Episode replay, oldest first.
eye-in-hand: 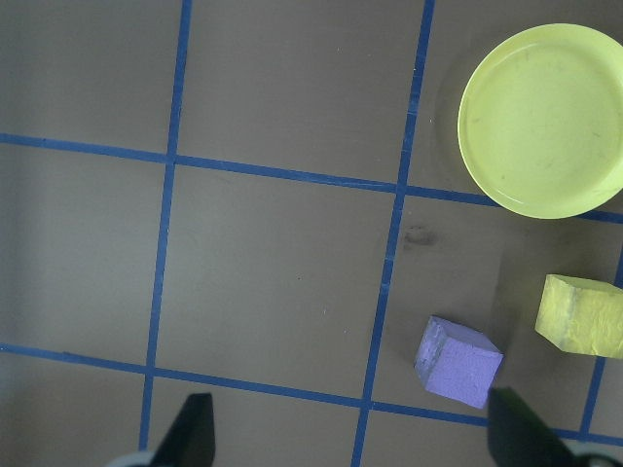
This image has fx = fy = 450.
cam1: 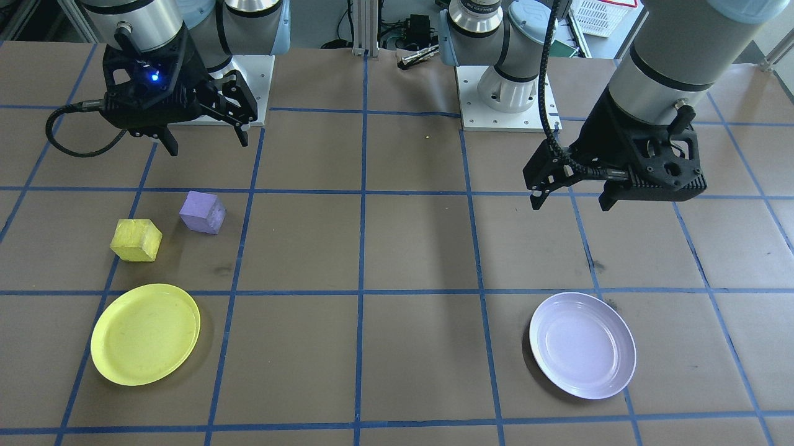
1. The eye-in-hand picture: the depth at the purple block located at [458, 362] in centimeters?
41.9
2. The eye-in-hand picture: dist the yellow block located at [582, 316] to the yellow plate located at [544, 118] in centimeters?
19.5
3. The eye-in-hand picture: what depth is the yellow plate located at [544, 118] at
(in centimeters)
44.6
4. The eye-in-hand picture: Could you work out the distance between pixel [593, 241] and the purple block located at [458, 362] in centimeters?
19.3
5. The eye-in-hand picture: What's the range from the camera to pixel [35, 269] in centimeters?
50.1
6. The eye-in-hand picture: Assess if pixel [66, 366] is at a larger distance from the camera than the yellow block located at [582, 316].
Yep.
